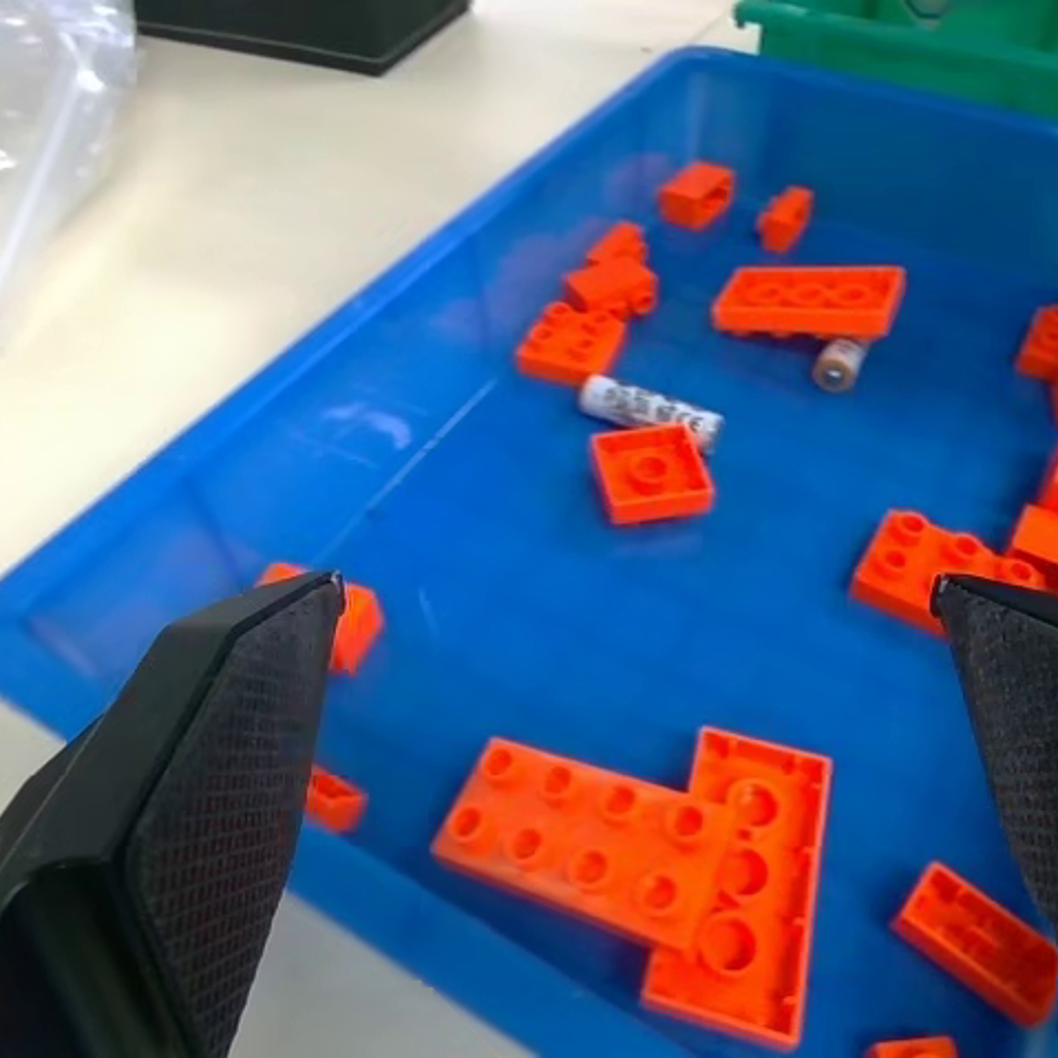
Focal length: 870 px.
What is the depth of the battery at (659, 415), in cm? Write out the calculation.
True size ≈ 4.6 cm
Opposite edges: (579, 390), (716, 433)
Size in pixels = √((716 − 579)² + (433 − 390)²) = 144 px
Distance = focal length × true size / size in pixels = 870 × 4.6 / 144 = 27.8 cm
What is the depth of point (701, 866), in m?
0.167
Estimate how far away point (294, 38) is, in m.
0.472
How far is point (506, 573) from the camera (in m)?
0.242
